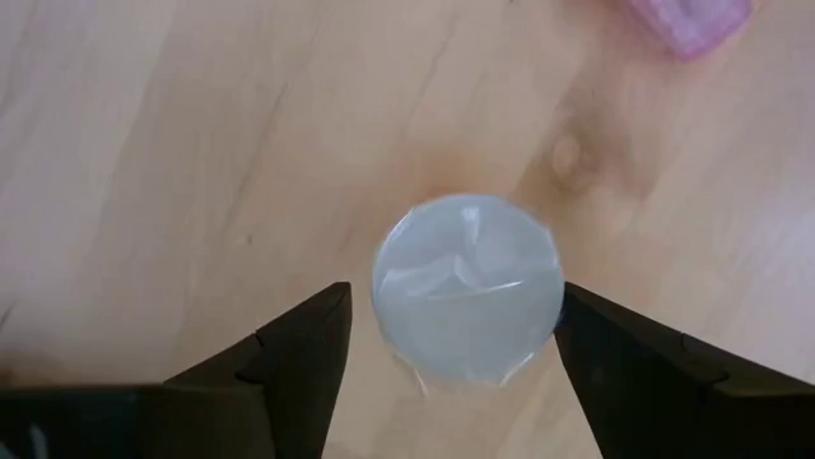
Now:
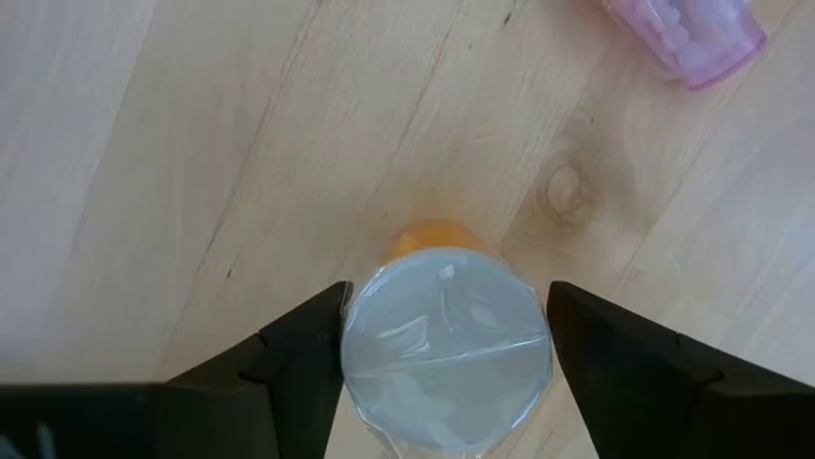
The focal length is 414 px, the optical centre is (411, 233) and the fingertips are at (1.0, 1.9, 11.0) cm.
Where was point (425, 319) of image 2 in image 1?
[448, 259]
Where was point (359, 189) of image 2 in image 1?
[370, 166]
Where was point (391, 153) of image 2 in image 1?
[402, 127]
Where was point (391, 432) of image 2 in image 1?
[416, 363]
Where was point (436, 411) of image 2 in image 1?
[459, 343]
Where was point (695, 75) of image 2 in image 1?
[687, 46]
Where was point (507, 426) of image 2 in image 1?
[523, 357]
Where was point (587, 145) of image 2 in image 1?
[588, 116]
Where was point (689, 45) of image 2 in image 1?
[683, 16]
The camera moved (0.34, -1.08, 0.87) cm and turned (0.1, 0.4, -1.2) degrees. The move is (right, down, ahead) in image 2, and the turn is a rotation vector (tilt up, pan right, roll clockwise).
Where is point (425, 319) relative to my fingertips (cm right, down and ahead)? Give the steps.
Same point in image 1: (448, 259)
Lens distortion: small
Without the rotation = (448, 259) rotated by (-0.1, -0.4, 1.2) degrees = (445, 260)
Parallax in y = 260 - 319 = -59 px
Pixels from centre = 260 - 233 = 27 px
Depth = (focal length * move down - pixels from centre * move ahead) / parallax = (414 * (-1.08) - 27 * 0.87) / (-59) = (-447.12 - 23.49) / (-59) = -470.61 / (-59) = 8.0 cm
Right of the camera = (x - centre x) * depth / focal length = (425 - 411) * 8.0 / 414 = 0.3 cm
Down from the camera = (y - centre y) * depth / focal length = (319 - 233) * 8.0 / 414 = 1.7 cm
Offset = (right, down, depth) - fingertips = (0.3, 1.7, 8.0) - (1.0, 1.9, 11.0) = (-0.7, -0.2, -3.0) cm
Is that point where the fingertips would close? maybe
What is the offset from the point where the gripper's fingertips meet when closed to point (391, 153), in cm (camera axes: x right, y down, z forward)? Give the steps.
Same point in image 1: (402, 127)
Lens distortion: small
Without the rotation = (402, 127) rotated by (-0.1, -0.4, 1.2) degrees = (401, 128)
Parallax in y = 128 - 153 = -25 px
Pixels from centre = 128 - 233 = -105 px
Depth = (focal length * move down - pixels from centre * move ahead) / parallax = (414 * (-1.08) - (-105) * 0.87) / (-25) = (-447.12 - (-91.35)) / (-25) = -355.77 / (-25) = 14.2 cm
Right of the camera = (x - centre x) * depth / focal length = (391 - 411) * 14.2 / 414 = -0.7 cm
Down from the camera = (y - centre y) * depth / focal length = (153 - 233) * 14.2 / 414 = -2.7 cm
Offset = (right, down, depth) - fingertips = (-0.7, -2.7, 14.2) - (1.0, 1.9, 11.0) = (-1.7, -4.6, 3.2) cm
Is that point where the fingertips would close? no
